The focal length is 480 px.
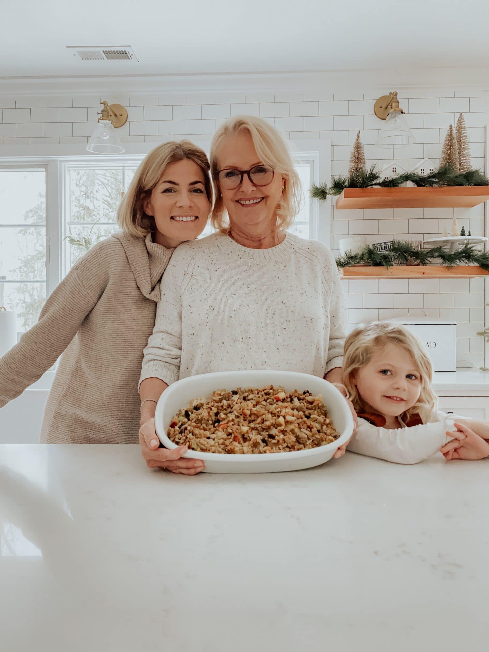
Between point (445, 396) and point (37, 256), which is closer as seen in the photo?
point (445, 396)

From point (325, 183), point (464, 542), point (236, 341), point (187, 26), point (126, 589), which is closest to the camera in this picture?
point (126, 589)

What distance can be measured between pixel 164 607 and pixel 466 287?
323 cm

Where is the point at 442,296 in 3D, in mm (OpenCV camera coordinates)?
(1349, -201, 3264)

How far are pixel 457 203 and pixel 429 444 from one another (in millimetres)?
2574

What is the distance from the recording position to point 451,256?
113 inches

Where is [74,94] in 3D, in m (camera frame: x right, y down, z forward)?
(-1.17, -1.59, 3.31)

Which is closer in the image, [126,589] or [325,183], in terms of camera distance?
[126,589]

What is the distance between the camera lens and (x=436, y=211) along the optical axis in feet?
10.6

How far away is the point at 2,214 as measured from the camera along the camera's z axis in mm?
3541

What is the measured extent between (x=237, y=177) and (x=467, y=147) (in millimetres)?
2362

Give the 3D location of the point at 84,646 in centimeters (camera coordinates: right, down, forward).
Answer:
(-15, 30, 44)

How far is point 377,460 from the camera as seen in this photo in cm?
97

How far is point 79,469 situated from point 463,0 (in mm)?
2779

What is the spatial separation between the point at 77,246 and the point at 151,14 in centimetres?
161

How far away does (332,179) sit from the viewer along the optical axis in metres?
3.20

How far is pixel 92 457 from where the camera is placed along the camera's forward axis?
3.25 ft

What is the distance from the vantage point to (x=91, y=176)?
138 inches

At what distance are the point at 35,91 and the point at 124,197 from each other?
2.55 m

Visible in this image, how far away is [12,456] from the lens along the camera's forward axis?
986 mm

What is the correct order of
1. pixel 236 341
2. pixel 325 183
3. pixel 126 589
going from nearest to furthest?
1. pixel 126 589
2. pixel 236 341
3. pixel 325 183

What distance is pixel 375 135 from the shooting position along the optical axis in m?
3.21

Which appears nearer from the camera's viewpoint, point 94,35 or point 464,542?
point 464,542
